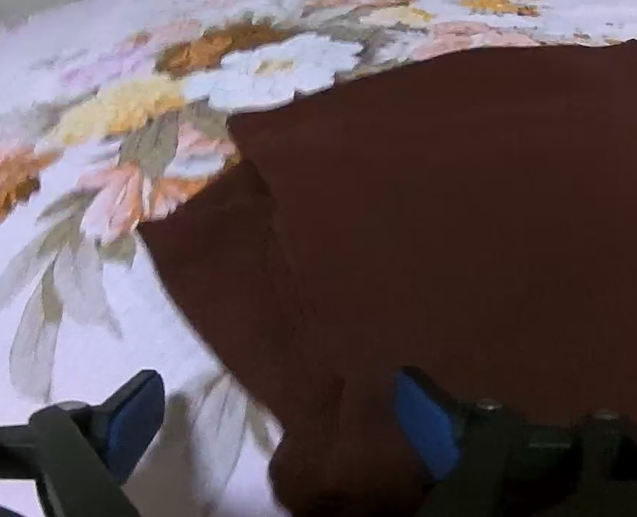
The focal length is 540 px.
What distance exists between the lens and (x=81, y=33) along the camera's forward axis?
62.5 cm

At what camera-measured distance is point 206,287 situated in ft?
0.652

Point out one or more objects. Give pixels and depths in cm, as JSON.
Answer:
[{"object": "dark maroon garment", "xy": [548, 227], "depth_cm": 18.8}]

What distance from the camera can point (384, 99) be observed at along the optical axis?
0.271m

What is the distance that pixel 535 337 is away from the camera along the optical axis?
0.156 m

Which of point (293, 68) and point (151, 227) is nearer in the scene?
point (151, 227)

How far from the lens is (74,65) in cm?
49.3

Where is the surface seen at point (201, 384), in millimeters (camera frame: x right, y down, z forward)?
(-38, 42, 171)

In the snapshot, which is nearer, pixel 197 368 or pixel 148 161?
pixel 197 368

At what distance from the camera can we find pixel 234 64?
0.391m

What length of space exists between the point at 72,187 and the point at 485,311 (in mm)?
225

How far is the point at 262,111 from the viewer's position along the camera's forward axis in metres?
0.295

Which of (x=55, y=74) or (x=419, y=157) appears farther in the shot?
(x=55, y=74)

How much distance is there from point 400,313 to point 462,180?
7.2 cm

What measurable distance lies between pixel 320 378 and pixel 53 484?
0.100m

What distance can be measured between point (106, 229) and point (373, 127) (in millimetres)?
136

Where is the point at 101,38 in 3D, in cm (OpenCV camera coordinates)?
(-25.7, -26.5, 57.2)

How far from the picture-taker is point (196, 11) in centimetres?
58.1
